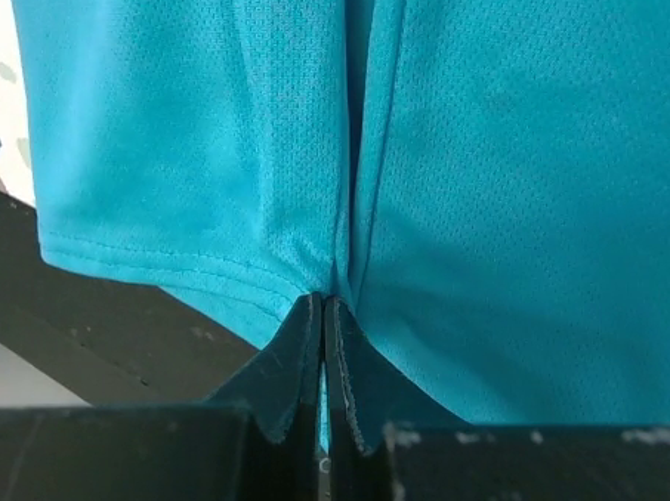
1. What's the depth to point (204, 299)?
Approx. 20.2 cm.
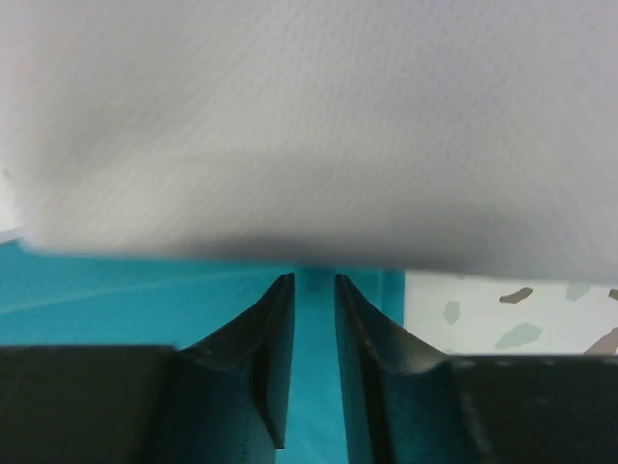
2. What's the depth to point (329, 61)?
Approx. 11.7 cm.
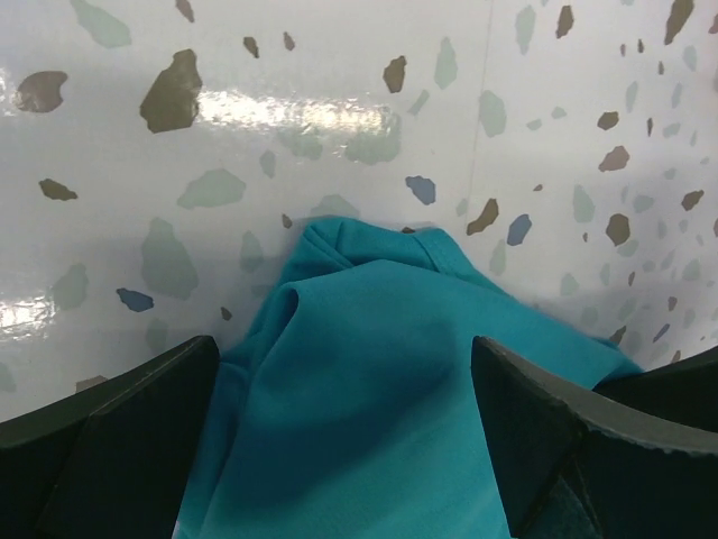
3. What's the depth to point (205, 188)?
Approx. 13.7 cm.
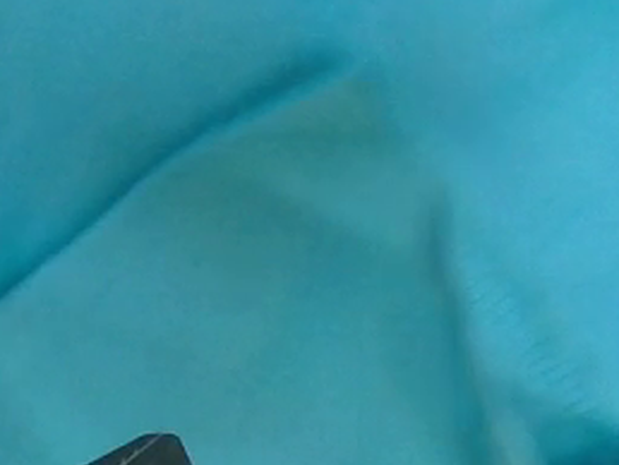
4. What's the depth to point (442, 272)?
Approx. 21.5 cm.
